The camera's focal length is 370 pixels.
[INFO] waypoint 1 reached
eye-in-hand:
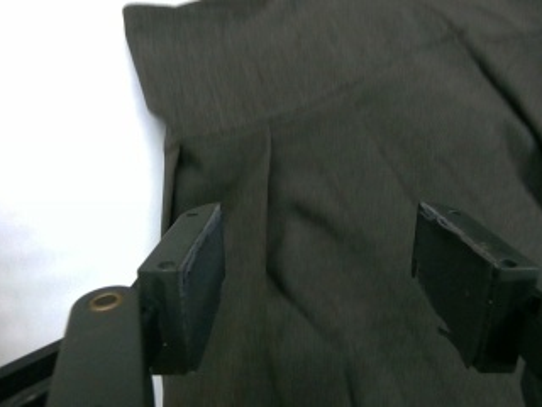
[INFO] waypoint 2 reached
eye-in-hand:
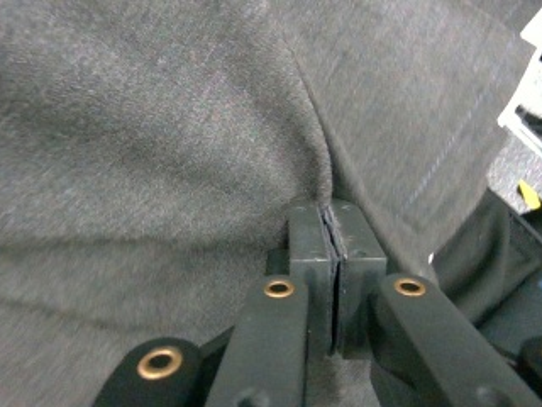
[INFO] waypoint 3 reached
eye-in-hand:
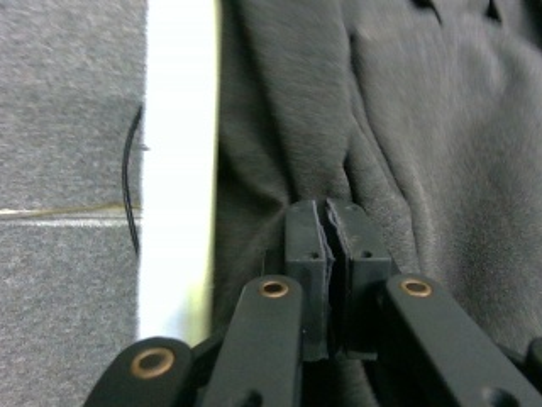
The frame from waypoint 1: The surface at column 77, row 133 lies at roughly 220 millimeters from the camera.
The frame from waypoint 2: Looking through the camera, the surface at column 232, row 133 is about 106 millimeters away.
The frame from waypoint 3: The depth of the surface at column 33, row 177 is 747 millimeters.
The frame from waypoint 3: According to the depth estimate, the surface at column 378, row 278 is 77 millimeters from the camera.
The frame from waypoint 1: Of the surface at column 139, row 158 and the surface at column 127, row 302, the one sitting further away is the surface at column 139, row 158.
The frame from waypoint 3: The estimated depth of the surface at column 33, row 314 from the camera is 719 millimeters.
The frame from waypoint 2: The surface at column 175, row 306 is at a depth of 114 millimeters.
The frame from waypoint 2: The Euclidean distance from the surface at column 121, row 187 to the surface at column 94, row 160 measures 10 millimeters.
